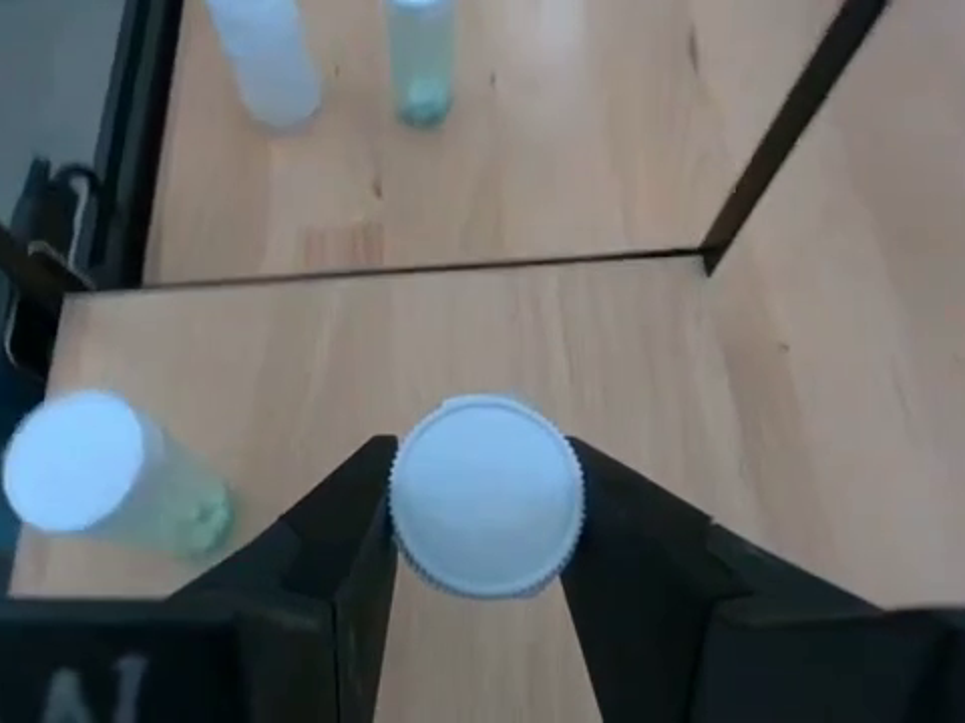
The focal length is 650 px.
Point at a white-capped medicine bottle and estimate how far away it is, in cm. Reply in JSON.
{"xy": [487, 499], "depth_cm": 8.8}
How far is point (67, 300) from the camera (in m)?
0.204
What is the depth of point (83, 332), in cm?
19.9
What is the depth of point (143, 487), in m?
0.120
